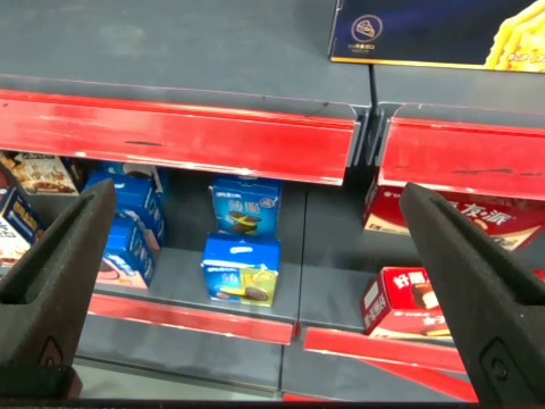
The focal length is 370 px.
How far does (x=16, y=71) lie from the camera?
226mm

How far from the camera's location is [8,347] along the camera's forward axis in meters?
0.062

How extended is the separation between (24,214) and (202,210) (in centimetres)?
27.1

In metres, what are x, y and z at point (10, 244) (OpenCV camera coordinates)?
(-0.372, 0.057, 0.492)

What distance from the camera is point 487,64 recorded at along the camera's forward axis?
0.232m

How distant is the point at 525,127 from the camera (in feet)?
0.709

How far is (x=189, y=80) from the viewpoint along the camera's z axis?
22.6cm

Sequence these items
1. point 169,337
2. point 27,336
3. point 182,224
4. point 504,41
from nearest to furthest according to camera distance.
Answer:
point 27,336, point 504,41, point 182,224, point 169,337

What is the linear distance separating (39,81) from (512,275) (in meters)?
0.260

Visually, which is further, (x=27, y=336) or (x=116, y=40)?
(x=116, y=40)

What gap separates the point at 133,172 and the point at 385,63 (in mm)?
393

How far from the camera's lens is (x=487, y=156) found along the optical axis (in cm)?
22.4

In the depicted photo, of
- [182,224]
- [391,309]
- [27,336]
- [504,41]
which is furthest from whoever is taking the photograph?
[182,224]

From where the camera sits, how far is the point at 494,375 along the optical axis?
0.281 feet

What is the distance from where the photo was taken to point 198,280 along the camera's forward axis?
572 millimetres

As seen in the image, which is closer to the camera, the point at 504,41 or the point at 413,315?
the point at 504,41

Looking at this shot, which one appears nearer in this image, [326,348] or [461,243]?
[461,243]

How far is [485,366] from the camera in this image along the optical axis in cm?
8.9

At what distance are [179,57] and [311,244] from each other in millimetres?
440

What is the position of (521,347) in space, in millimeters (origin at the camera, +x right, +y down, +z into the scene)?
(48, 27, 77)

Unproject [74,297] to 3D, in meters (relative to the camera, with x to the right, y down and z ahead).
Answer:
(-0.049, 0.023, 0.087)

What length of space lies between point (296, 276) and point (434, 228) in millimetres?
499

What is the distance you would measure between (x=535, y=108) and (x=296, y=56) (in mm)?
137
